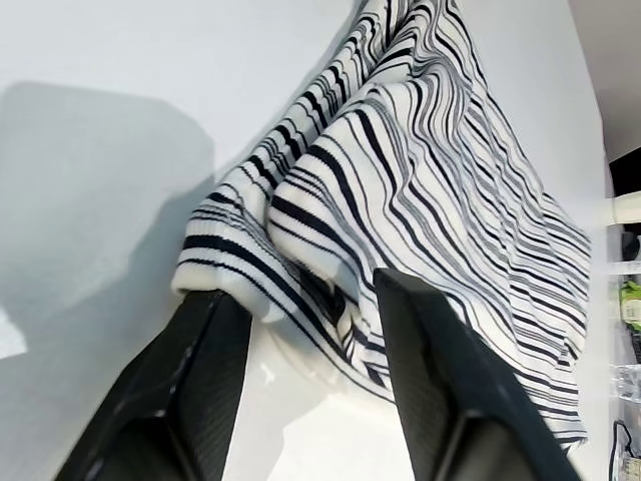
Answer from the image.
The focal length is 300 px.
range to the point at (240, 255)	8.5 cm
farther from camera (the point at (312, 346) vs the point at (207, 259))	the point at (312, 346)
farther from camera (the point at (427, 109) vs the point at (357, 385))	the point at (427, 109)
